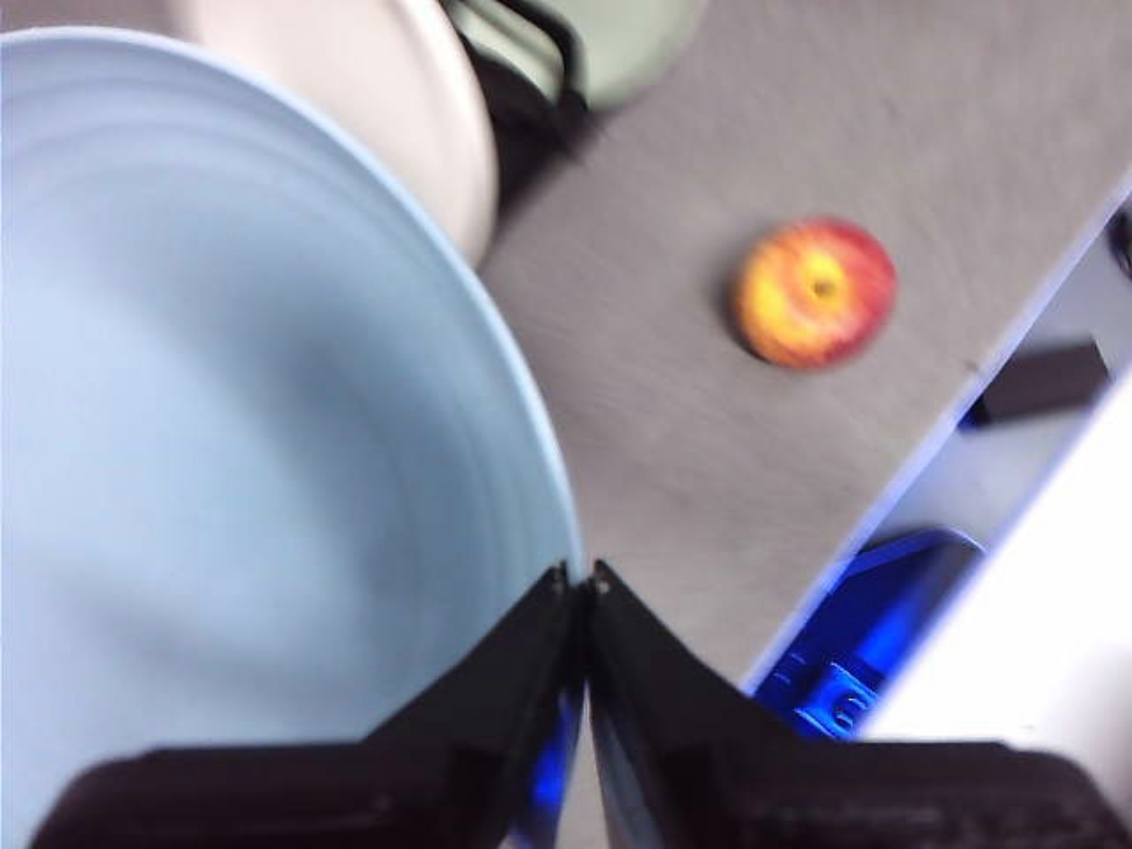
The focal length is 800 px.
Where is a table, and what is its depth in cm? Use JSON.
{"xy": [708, 444], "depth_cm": 41.2}
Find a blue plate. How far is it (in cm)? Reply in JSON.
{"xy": [232, 460], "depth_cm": 18.3}
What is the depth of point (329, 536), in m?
0.18
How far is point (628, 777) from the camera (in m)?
0.09
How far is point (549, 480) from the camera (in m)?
0.14
